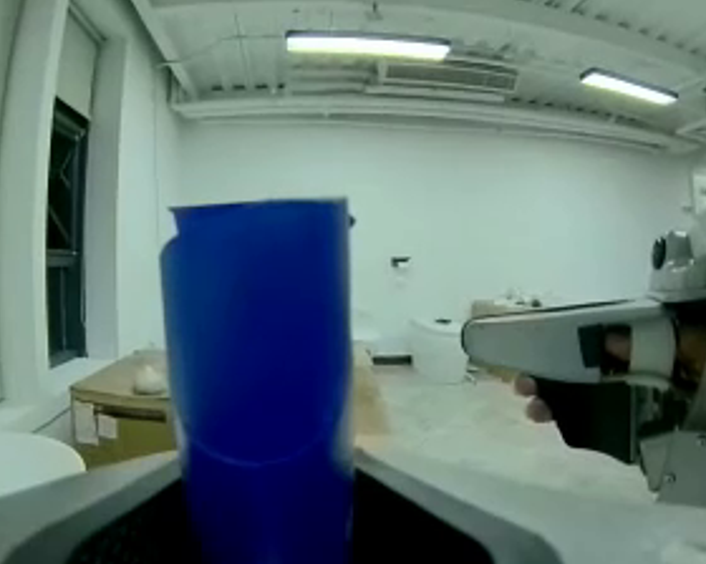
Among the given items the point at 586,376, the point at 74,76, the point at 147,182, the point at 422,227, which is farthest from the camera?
the point at 422,227

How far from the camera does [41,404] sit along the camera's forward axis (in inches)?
46.52

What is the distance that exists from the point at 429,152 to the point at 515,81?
101.5 centimetres

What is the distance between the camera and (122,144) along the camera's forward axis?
1932 millimetres

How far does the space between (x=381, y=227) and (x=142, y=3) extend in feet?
8.716

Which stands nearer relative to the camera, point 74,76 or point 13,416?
point 13,416

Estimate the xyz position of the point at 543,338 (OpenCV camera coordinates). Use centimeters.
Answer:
(10.1, 3.0, 19.9)

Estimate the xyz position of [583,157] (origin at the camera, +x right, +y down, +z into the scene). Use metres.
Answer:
(2.617, -1.340, 4.007)

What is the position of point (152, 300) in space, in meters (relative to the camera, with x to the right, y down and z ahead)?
(-1.423, 0.149, 2.477)

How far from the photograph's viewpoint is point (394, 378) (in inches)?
129.33

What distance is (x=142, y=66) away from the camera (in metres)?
2.143

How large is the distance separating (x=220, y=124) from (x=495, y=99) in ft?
8.385

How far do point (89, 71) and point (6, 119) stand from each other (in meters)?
0.928

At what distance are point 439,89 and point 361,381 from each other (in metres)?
2.752

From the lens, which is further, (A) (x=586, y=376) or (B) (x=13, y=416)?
(B) (x=13, y=416)

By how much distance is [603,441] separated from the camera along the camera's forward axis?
20.9 cm

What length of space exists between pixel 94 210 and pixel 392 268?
2575 millimetres

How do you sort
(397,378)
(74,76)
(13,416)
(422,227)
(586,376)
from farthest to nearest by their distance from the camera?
(422,227)
(397,378)
(74,76)
(13,416)
(586,376)

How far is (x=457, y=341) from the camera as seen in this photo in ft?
10.328

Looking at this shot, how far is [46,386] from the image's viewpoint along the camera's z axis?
4.032ft

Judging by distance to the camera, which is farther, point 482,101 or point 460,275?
point 460,275

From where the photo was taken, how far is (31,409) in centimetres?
111.7

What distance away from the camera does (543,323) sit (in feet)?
0.657
